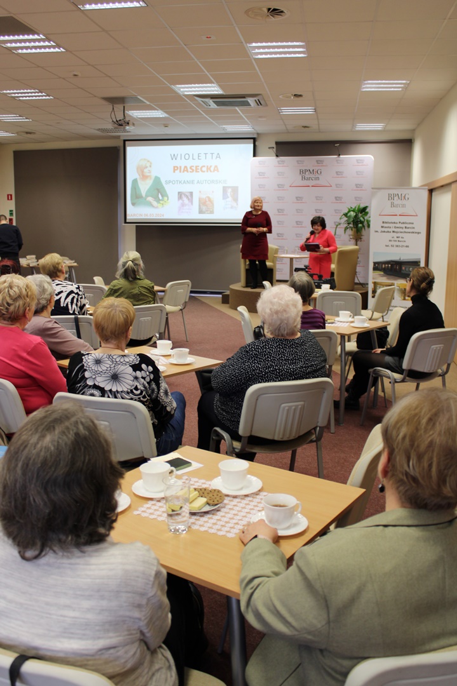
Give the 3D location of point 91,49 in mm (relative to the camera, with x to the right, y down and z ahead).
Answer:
(-1565, -3352, 6719)

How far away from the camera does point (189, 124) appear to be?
37.2 feet

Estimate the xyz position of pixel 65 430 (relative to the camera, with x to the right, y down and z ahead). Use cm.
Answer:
(-32, 17, 114)

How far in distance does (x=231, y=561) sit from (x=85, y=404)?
1.13m

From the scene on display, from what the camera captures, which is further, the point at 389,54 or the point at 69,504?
the point at 389,54

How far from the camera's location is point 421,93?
847 cm

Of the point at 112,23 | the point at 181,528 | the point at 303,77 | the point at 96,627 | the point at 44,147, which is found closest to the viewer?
the point at 96,627

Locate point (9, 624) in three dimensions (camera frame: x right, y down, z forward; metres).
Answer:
(-0.40, 0.51, 1.06)

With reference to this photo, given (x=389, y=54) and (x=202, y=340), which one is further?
(x=202, y=340)

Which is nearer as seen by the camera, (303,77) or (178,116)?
(303,77)

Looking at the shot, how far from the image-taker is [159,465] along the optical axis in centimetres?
189

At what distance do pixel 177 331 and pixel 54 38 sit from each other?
4105 mm

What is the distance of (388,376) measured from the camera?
448 centimetres

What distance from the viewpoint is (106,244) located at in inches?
559

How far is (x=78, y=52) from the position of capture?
6.84 meters

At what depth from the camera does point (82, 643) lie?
41.1 inches

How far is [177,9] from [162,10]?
0.15 metres

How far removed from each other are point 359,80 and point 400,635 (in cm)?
800

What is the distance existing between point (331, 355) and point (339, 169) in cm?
824

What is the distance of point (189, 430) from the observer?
15.2 feet

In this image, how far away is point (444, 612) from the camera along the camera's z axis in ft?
3.71

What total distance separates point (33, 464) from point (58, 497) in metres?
0.08

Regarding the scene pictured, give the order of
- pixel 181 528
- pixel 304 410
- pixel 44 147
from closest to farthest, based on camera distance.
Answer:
pixel 181 528
pixel 304 410
pixel 44 147
